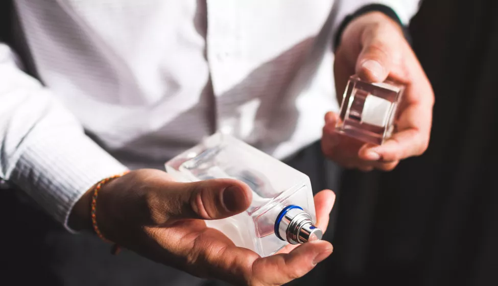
Input: I'm about to grab the silver spray nozzle at column 296, row 226. How wide is it?
Output: about 22 mm
Input: how long is the blue ring on bottle at column 281, row 217
Output: about 21 mm
Input: Which is farther away in this picture, the beaded bracelet at column 94, row 209 or the silver spray nozzle at column 296, row 226?
Output: the beaded bracelet
Input: For this image, determine the depth of the blue ring on bottle at column 281, row 217.
Output: about 368 mm
